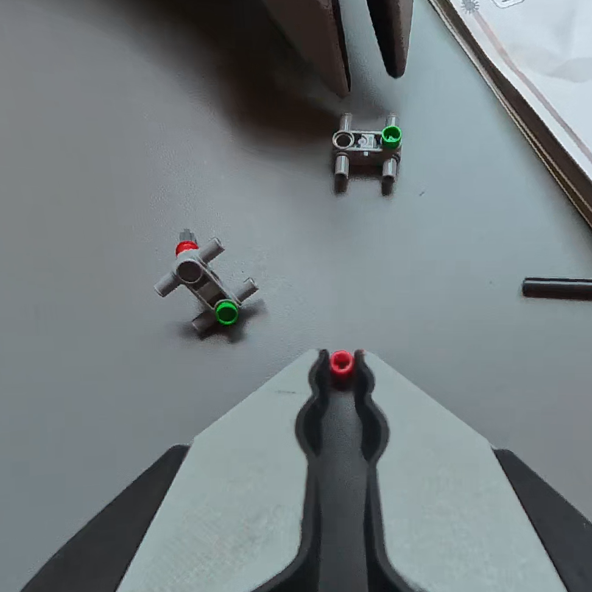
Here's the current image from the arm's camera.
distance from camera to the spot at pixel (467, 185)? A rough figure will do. About 17 centimetres
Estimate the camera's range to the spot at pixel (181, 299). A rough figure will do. About 17 centimetres
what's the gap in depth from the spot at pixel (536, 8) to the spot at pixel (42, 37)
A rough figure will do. About 3 centimetres
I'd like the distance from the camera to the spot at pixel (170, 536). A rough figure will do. About 7 centimetres
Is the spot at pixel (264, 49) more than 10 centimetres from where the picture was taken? Yep
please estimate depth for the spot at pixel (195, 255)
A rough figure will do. About 15 centimetres
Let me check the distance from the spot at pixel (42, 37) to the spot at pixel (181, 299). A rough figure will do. About 13 centimetres
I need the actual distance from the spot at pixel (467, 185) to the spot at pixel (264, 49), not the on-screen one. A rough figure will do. About 9 centimetres
